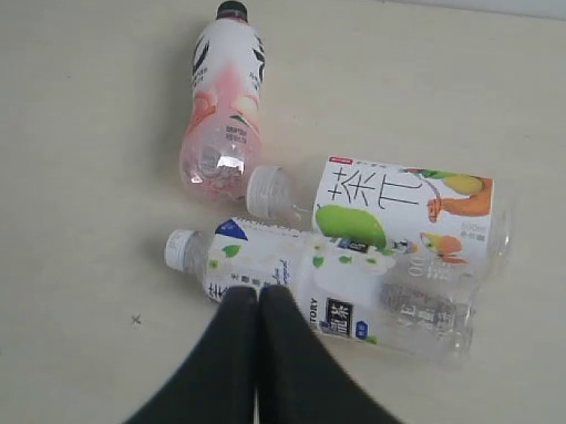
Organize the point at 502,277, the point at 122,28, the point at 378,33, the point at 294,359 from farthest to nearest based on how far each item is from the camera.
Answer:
the point at 122,28 → the point at 378,33 → the point at 502,277 → the point at 294,359

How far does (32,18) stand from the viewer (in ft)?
2.06

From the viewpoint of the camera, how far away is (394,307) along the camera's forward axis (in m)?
0.34

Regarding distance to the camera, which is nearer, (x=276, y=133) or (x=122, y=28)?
(x=276, y=133)

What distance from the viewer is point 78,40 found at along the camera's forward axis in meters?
0.59

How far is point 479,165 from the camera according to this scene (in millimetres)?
438

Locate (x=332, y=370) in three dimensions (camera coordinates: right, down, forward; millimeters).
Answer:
(7, 24, 86)

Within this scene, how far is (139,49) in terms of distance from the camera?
57.2 cm

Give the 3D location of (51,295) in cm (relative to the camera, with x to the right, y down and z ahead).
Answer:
(-18.7, 6.7, 44.0)

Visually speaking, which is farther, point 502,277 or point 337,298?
point 502,277

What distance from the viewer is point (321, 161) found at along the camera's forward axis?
0.46m

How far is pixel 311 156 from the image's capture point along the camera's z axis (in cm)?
46.7

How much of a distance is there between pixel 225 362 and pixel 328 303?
264 mm

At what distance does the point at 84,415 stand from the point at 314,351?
352 millimetres

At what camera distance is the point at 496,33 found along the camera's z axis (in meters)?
0.50

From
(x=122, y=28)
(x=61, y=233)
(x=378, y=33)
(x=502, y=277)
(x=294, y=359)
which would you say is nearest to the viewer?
(x=294, y=359)

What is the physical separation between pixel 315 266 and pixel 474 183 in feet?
0.38

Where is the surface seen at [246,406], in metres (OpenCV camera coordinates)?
(-0.005, 0.027, 0.078)

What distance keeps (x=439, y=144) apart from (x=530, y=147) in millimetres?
67

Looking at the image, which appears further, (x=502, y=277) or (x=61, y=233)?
(x=61, y=233)

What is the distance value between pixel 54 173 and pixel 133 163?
0.08 m

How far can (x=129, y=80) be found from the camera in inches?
21.67

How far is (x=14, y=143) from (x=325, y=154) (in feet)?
1.02
